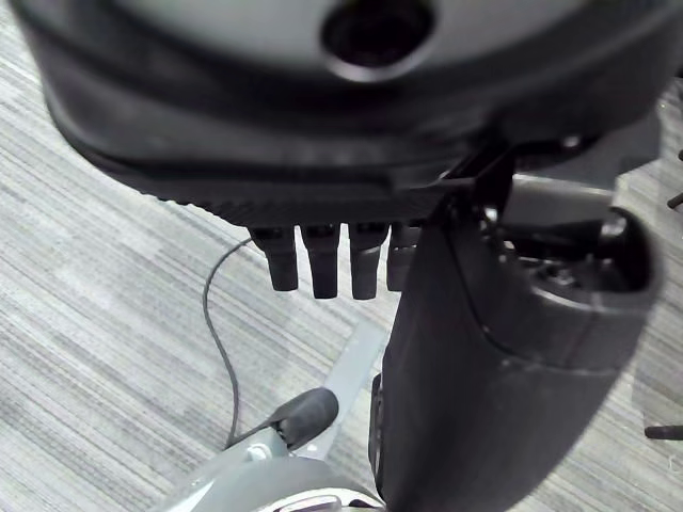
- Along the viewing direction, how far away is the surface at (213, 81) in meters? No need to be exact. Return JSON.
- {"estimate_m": 0.04}
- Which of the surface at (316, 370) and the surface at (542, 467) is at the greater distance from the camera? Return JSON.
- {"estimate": "surface at (316, 370)"}
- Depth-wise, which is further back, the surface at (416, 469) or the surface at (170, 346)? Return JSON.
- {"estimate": "surface at (170, 346)"}
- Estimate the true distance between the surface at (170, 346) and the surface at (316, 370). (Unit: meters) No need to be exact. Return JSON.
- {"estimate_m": 0.24}
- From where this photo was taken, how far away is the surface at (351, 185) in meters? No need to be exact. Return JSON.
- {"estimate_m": 0.06}
